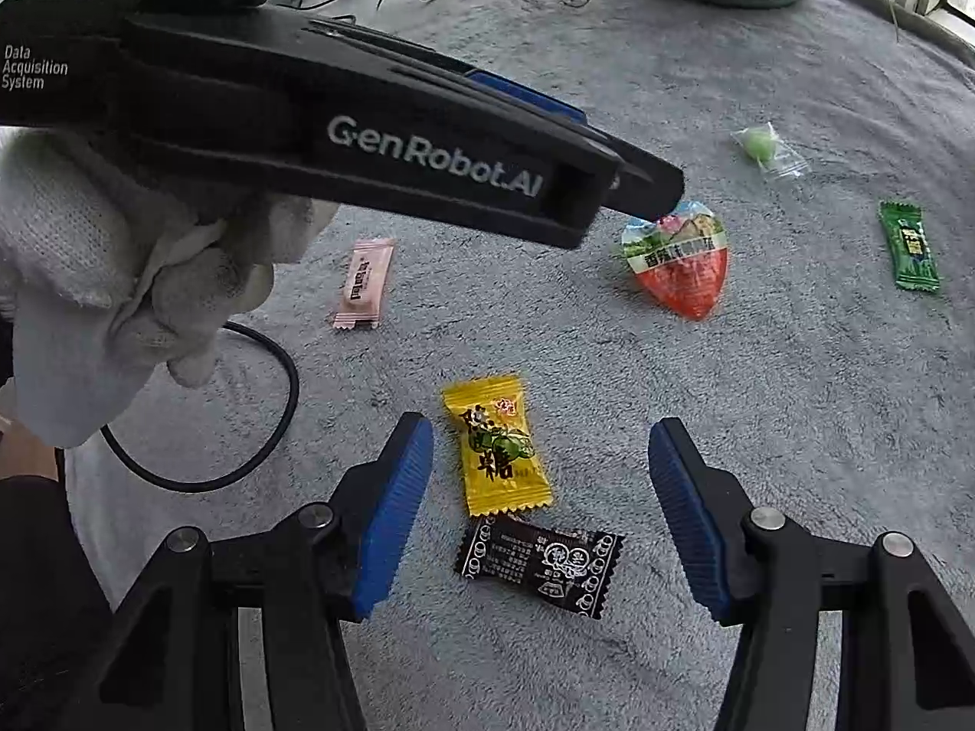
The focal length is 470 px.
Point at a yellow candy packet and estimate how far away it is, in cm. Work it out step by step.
Position in the image: (502, 469)
Endpoints: (461, 453), (530, 437)
Size in pixels = √((530 − 461)² + (453 − 437)²) = 71 px
Real size ≈ 2.4 cm
Depth = focal length × real size / size in pixels = 470 × 2.4 / 71 = 15.9 cm
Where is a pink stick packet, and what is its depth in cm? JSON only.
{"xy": [370, 259], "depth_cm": 21.1}
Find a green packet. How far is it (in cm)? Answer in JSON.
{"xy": [901, 220], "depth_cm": 17.1}
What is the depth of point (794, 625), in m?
0.048
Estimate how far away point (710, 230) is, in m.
0.171
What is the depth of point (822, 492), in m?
0.129
